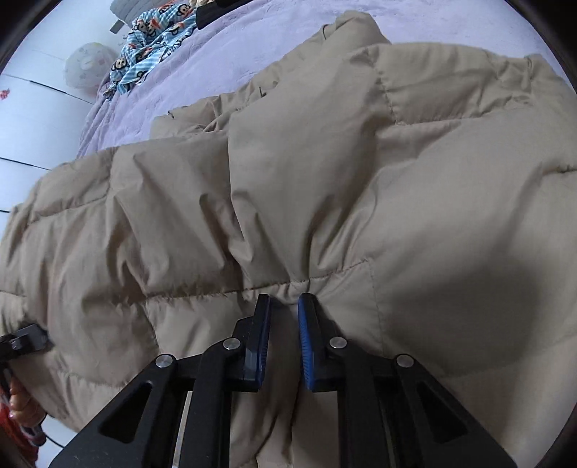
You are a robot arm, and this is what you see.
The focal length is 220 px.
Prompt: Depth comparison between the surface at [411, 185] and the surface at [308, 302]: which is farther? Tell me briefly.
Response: That's the surface at [308, 302].

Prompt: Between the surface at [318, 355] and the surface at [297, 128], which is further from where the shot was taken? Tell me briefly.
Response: Probably the surface at [297, 128].

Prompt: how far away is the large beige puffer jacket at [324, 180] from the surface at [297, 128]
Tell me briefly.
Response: About 31 millimetres apart.

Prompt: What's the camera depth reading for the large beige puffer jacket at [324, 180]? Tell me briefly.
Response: Looks like 95 millimetres.

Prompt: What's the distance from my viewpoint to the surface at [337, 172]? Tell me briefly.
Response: About 92 millimetres.

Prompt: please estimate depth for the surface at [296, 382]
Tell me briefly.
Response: I'd estimate 100 millimetres.

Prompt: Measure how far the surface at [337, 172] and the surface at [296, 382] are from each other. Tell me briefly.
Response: About 104 millimetres.

